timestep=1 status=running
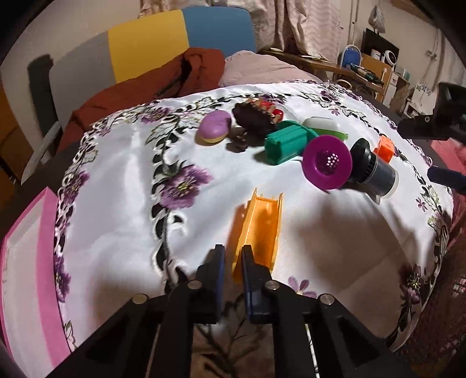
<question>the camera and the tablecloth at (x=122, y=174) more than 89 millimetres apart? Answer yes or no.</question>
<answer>yes</answer>
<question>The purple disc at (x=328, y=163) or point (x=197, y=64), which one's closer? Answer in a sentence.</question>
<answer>Between point (x=197, y=64) and the purple disc at (x=328, y=163), the lens is nearest to the purple disc at (x=328, y=163).</answer>
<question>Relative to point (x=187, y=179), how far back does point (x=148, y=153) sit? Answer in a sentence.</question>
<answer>The distance from the camera to point (x=148, y=153) exceeds that to point (x=187, y=179) by 40 millimetres.</answer>
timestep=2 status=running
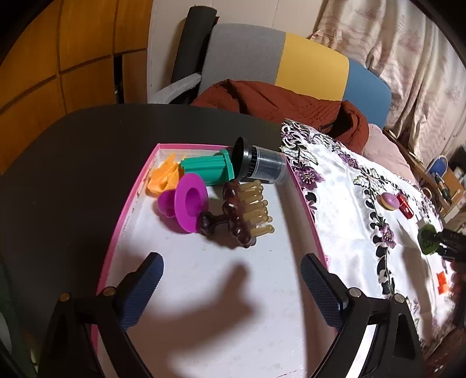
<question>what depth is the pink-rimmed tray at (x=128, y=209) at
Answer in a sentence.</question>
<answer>The distance between the lens and the pink-rimmed tray at (x=128, y=209) is 161 millimetres.</answer>
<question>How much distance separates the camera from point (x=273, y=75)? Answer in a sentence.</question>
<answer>Measured from the camera, point (x=273, y=75) is 711 millimetres away.</answer>
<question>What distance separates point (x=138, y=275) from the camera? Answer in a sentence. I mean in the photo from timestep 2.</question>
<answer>Point (x=138, y=275) lies at roughly 80 millimetres from the camera.</answer>
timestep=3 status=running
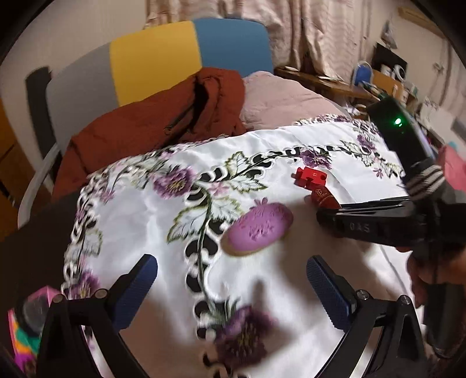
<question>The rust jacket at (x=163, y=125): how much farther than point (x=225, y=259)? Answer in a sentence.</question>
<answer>Subtracting the depth of point (x=225, y=259) from that of the rust jacket at (x=163, y=125) gives 279 millimetres.</answer>
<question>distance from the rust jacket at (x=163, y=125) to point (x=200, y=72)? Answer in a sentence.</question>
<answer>Between the rust jacket at (x=163, y=125) and point (x=200, y=72), the distance is 268 millimetres.</answer>
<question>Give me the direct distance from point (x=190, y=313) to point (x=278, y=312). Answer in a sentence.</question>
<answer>Point (x=190, y=313) and point (x=278, y=312) sit about 79 millimetres from each other.</answer>
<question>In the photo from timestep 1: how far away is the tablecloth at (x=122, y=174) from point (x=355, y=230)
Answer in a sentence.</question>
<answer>The estimated distance from the tablecloth at (x=122, y=174) to point (x=355, y=230) is 275 millimetres.</answer>
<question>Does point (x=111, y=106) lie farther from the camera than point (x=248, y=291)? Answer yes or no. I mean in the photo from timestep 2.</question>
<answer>yes</answer>
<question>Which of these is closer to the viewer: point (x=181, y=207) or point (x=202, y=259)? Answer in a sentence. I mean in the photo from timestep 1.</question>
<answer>From the camera's viewpoint, the closer of point (x=181, y=207) and point (x=202, y=259) is point (x=202, y=259).</answer>
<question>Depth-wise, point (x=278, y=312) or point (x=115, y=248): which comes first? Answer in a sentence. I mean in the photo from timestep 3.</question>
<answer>Of point (x=278, y=312) and point (x=115, y=248), the lower depth value goes to point (x=278, y=312).</answer>
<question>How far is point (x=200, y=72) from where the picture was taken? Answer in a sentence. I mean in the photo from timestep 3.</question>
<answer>Point (x=200, y=72) sits 507 millimetres from the camera.</answer>
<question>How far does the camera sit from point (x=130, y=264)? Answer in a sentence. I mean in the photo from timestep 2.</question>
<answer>The depth of point (x=130, y=264) is 145 millimetres.</answer>
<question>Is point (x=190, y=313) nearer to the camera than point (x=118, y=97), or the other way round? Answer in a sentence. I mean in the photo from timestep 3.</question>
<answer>Comparing point (x=118, y=97) with point (x=190, y=313), the nearer to the camera is point (x=190, y=313).</answer>
